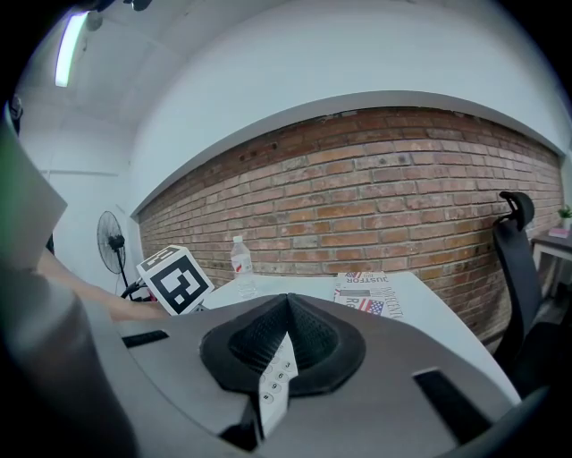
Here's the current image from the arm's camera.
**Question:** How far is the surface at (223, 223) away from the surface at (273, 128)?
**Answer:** Approximately 56.4 cm.

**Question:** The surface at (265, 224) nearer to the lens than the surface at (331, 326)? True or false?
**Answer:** False.

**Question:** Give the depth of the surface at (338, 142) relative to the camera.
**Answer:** Approximately 49.3 cm.

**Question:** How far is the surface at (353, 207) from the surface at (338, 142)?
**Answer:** Approximately 28.3 cm.

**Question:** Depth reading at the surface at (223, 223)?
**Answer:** Approximately 74.3 cm.

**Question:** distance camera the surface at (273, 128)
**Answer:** Approximately 52.6 cm.

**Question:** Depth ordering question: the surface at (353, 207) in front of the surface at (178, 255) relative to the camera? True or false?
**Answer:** False.

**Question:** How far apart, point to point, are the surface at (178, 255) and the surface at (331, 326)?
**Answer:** Approximately 17.0 cm.

